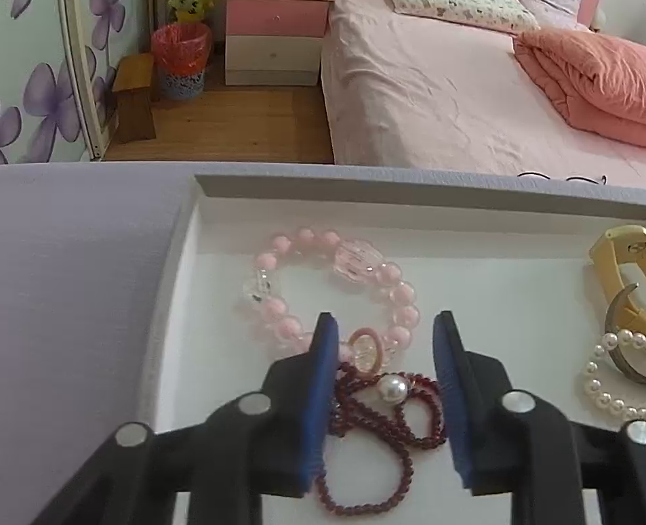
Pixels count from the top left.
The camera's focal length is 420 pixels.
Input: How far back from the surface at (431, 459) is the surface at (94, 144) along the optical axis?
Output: 1.16 m.
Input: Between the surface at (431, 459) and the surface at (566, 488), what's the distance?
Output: 0.12 m.
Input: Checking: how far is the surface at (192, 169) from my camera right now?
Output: 0.26 m.
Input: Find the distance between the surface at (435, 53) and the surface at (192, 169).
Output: 1.17 m.
